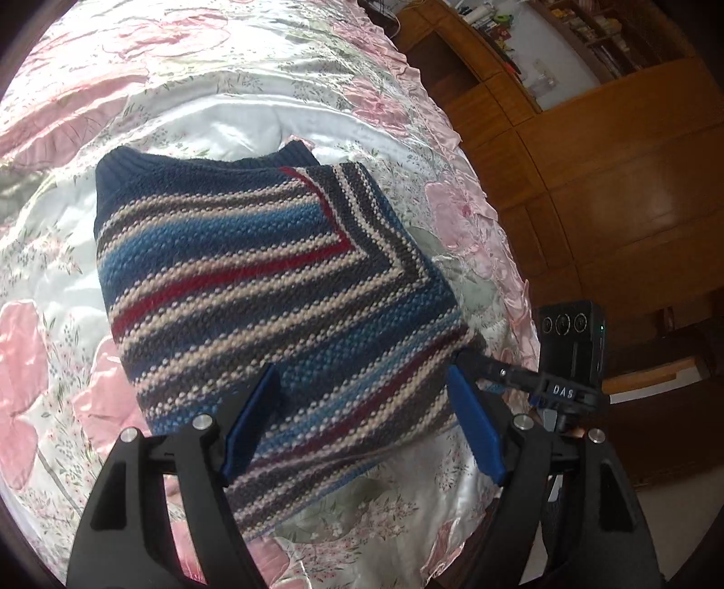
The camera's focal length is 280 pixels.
I'm checking: point (378, 161) further than 50 cm from the camera? Write 1 for yes and 0 for no. Answer: 0
How far does the camera sit from the floral quilt @ (226, 113)? Answer: From where the picture was taken, the floral quilt @ (226, 113) is about 21.9 cm away.
Please give distance of point (378, 161) from the floral quilt @ (226, 113). Answer: The floral quilt @ (226, 113) lies at a distance from point (378, 161) of about 20.1 cm.
Estimate how far point (288, 63) lies from point (171, 152) in the physical scene. Answer: From point (171, 152) to point (288, 63) it is 21.9 cm.
Which one is more in the foreground, point (343, 335) or point (459, 180)? Answer: Comparing how far point (343, 335) and point (459, 180) are from the camera, the nearer is point (343, 335).
Range to point (171, 152)? Answer: The distance between the camera and point (171, 152) comes out to 18.8 cm.
Range to point (483, 98)? Answer: Along the camera's viewing axis, point (483, 98) is 111.4 cm out.
